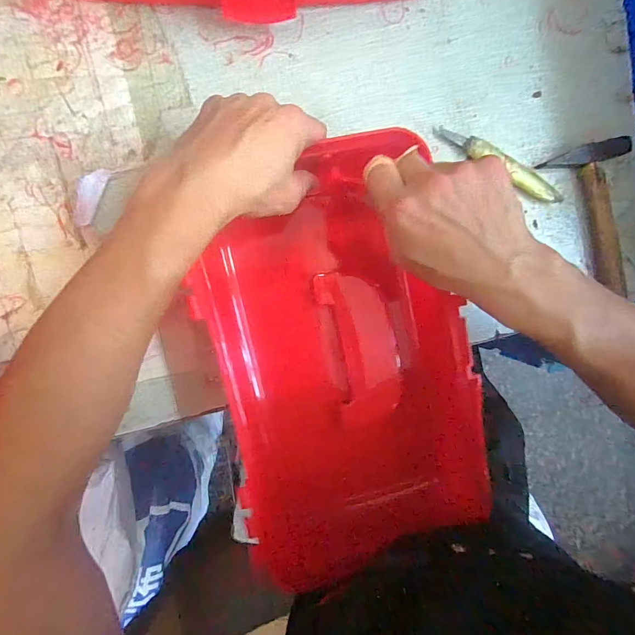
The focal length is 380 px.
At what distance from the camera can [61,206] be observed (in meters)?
0.332

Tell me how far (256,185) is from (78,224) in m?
0.182

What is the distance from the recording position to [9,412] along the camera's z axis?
20.0 cm

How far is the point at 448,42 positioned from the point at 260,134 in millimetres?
250

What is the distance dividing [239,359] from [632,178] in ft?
1.456

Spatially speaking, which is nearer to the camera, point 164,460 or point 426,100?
point 426,100

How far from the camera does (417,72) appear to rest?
368 mm

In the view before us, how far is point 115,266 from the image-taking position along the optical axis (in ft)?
0.721

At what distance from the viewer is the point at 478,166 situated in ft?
0.794

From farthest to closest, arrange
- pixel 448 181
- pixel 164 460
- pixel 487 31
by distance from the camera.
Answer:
pixel 164 460
pixel 487 31
pixel 448 181

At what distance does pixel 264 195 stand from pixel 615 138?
38.2 centimetres

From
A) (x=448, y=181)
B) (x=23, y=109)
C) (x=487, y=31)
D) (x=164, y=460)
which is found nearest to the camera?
(x=448, y=181)

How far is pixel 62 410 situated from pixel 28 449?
25 mm

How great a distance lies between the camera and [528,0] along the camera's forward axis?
0.375 m

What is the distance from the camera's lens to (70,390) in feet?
0.693

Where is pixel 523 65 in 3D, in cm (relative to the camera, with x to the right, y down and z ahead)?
(20.1, -24.7, 38.1)

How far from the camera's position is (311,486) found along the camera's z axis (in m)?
0.364

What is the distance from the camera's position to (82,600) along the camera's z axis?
20.5 centimetres

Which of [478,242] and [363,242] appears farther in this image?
[363,242]

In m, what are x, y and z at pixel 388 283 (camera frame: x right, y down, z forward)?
(0.069, -0.033, 0.373)

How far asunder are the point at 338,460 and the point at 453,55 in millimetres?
405

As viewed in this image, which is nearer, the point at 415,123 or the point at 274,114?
the point at 274,114

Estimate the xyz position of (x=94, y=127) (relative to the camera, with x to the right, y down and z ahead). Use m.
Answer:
(-0.194, -0.165, 0.331)
